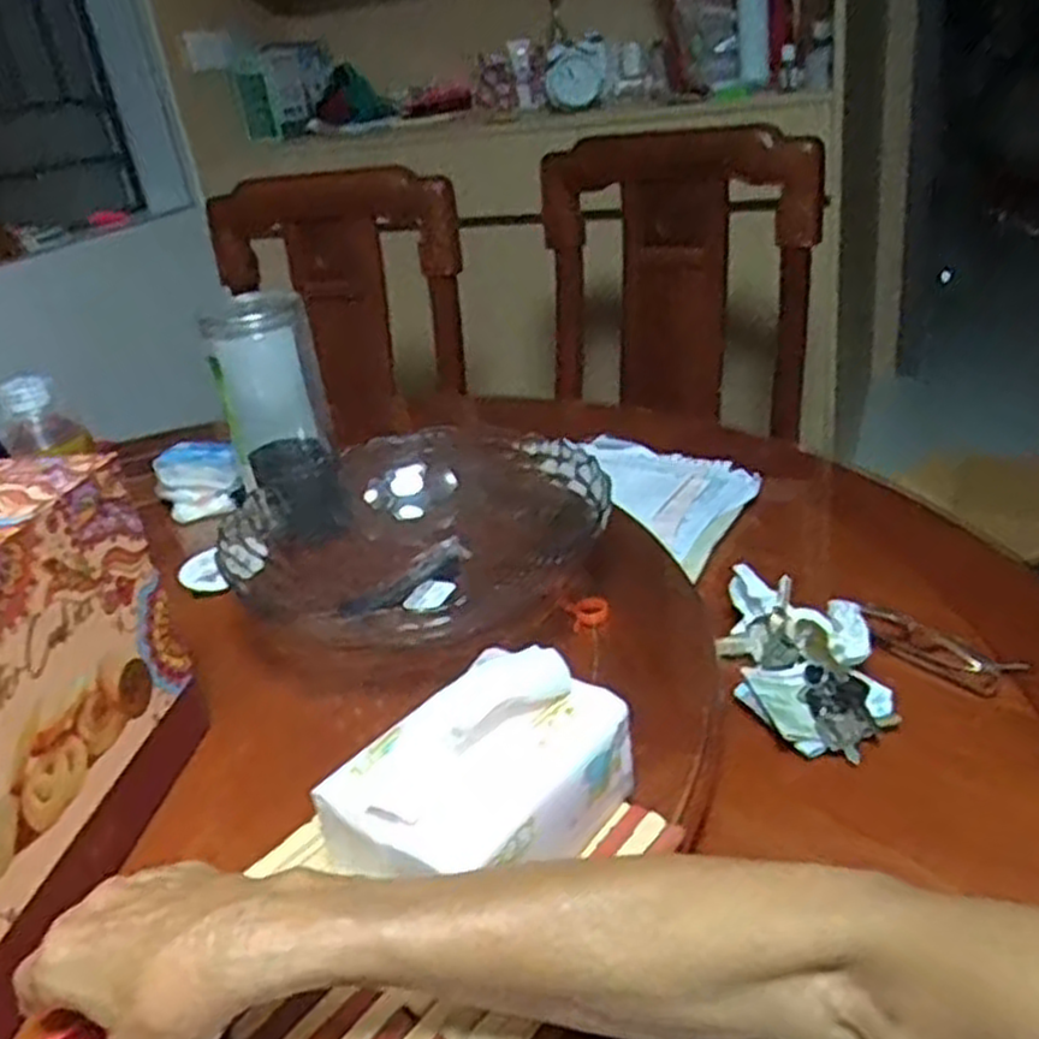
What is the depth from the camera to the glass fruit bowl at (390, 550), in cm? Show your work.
Opposite edges: (214, 550), (609, 517)
Physical size across the line of sight: about 30.4 cm
Size in the image = sqrt((609 - 214)^2 + (550 - 517)^2) = 396 px
Focal length: about 930 px
Distance = focal length * physical size / size in the image = 930 * 30.4 / 396 = 71.4 cm
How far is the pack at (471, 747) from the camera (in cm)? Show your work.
Opposite edges: (310, 792), (632, 747)
Physical size across the line of sight: about 15.5 cm
Size in the image = sqrt((632 - 310)^2 + (792 - 747)^2) = 325 px
Distance = focal length * physical size / size in the image = 930 * 15.5 / 325 = 44.4 cm
